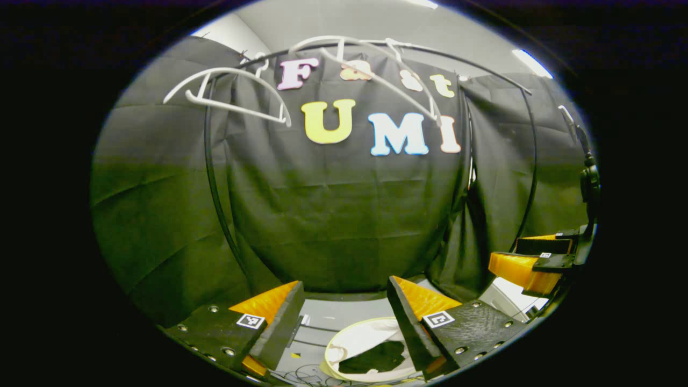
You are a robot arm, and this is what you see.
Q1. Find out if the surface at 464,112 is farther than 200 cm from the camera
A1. no

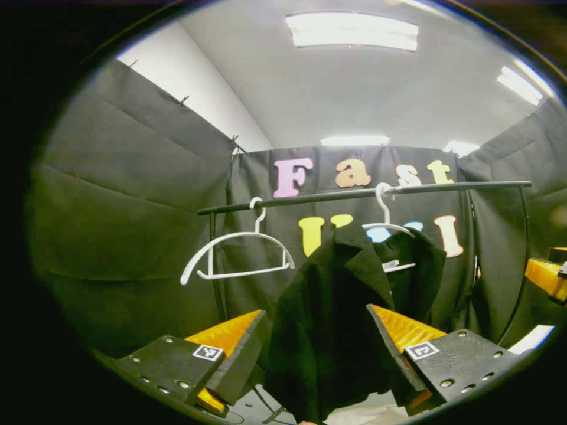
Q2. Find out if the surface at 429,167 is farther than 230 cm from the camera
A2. no

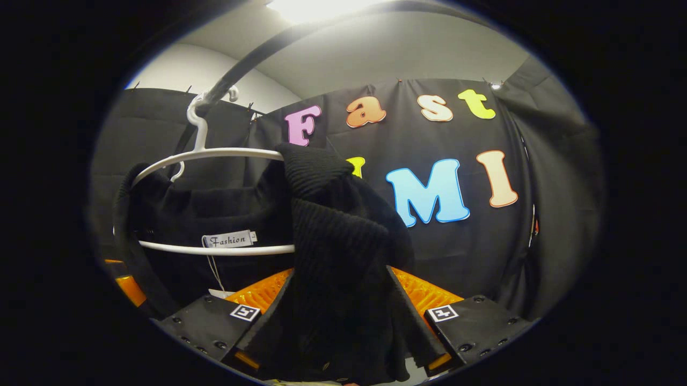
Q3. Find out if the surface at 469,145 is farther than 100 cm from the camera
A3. no

